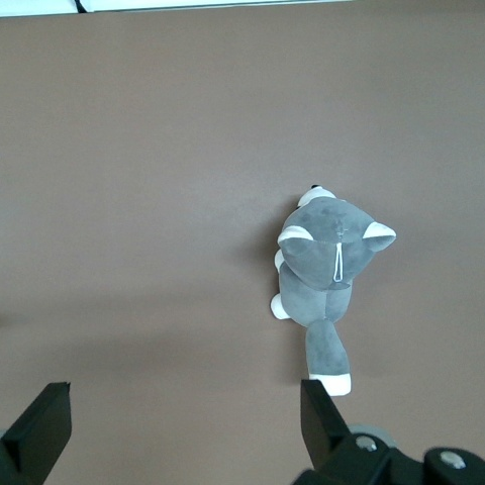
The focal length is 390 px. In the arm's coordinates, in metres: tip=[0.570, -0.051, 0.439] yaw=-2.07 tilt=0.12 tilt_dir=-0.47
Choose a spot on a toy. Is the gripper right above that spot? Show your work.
Toy: at (328, 239)
Where the gripper would land: (203, 283)
Error right in the picture ≈ 0.151 m
Error up in the picture ≈ 0.063 m
Picture right, in the arm's axes = (cos(yaw), sin(yaw)) = (cos(-2.07), sin(-2.07)) = (-0.479, -0.878)
Picture up, in the arm's axes = (-sin(yaw), cos(yaw)) = (0.878, -0.479)
Move = error right * picture right + error up * picture up = 0.151 * (-0.479, -0.878) + 0.063 * (0.878, -0.479) = (-0.017, -0.163) m
Goal = tip + move = (0.570, -0.051) + (-0.017, -0.163) = (0.553, -0.214) m
Distance to move = sqrt((-0.017)^2 + (-0.163)^2) = 0.164 m
Lined up (within 0.02 m)? 0.164 >= 0.02, so no
